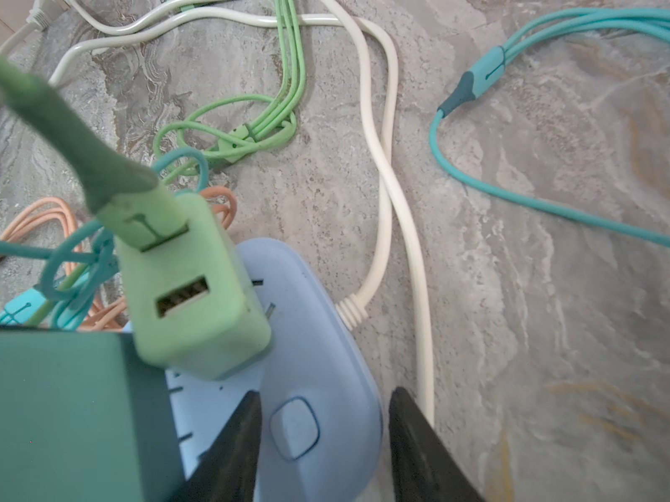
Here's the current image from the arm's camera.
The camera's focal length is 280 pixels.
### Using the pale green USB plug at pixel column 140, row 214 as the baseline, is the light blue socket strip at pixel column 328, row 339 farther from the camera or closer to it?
Farther.

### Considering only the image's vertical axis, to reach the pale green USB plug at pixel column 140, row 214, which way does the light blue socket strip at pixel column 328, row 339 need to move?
Up.

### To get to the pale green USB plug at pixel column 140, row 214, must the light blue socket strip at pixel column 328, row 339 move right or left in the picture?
Left.

